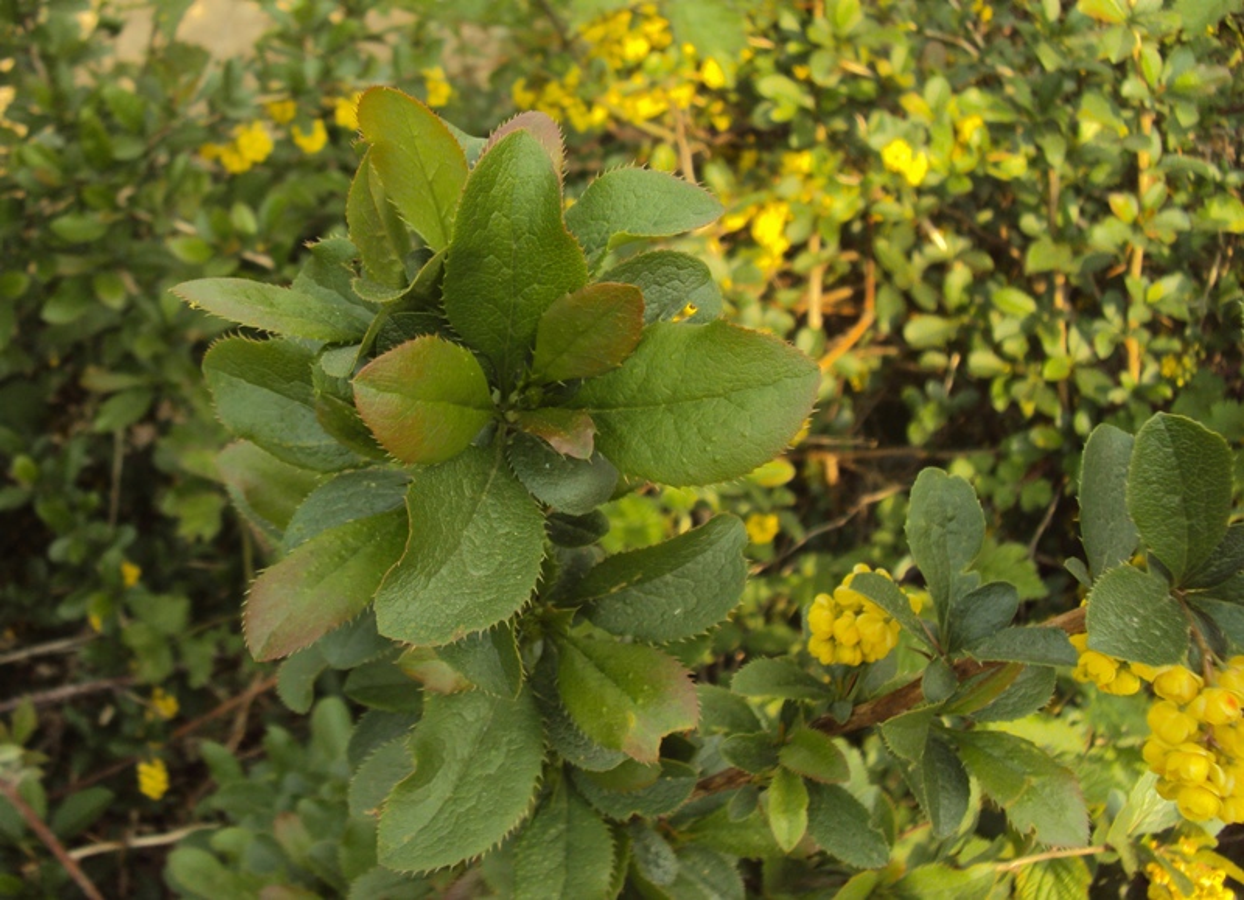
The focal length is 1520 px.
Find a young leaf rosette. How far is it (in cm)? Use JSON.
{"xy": [495, 474], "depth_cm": 24.4}
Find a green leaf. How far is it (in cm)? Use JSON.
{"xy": [510, 255], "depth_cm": 23.3}
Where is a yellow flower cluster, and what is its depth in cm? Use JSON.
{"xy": [852, 625], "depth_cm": 27.6}
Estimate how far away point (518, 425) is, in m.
0.247
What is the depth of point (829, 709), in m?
0.290
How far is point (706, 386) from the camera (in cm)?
23.2
